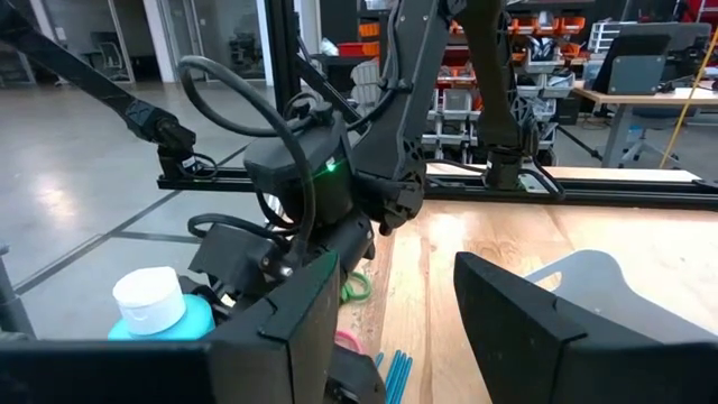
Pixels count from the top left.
> Estimate the true distance between the spot at pixel (573, 244) and the spot at pixel (54, 20).
7.61 metres
> The spot at pixel (628, 296) — depth?
0.31 metres
> Length of the straight line joining the spot at pixel (628, 296) and the spot at pixel (443, 317)?
0.16 metres
